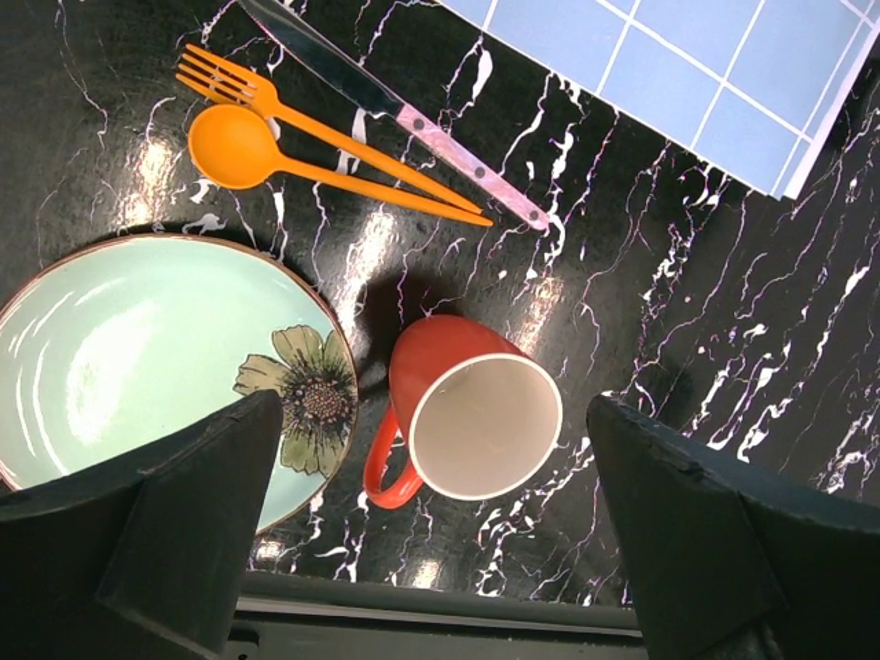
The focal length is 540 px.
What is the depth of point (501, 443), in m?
0.305
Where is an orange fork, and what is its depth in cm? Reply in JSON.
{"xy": [222, 81], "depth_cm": 27.3}
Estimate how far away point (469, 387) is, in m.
0.356
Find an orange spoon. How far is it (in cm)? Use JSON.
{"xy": [234, 150], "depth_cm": 27.7}
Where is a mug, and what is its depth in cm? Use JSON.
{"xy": [475, 409], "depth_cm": 33.8}
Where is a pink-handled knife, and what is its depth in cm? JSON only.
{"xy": [289, 30], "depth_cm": 27.5}
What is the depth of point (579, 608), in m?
0.492
